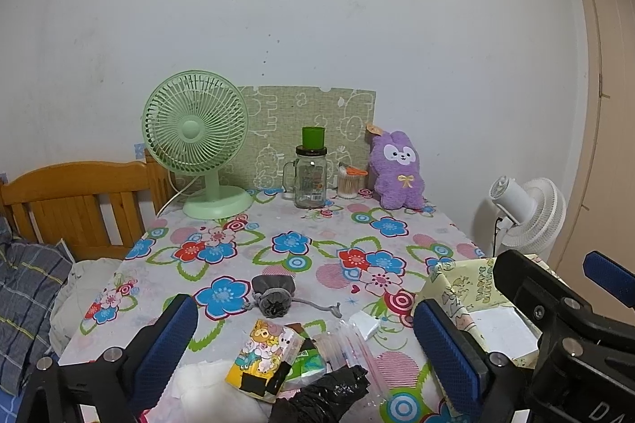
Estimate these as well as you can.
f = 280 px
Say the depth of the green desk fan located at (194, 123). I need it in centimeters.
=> 45.7 centimeters
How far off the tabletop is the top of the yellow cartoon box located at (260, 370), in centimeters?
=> 6.7 centimeters
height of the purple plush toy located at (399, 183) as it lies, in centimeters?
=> 15.3 centimeters
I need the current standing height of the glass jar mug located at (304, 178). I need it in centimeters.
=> 13.1 centimeters
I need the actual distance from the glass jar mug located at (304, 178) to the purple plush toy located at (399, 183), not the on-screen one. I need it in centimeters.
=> 23.2 centimeters
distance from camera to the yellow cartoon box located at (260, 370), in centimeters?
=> 22.2 centimeters
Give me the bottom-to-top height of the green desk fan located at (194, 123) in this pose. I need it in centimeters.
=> 30.0 centimeters
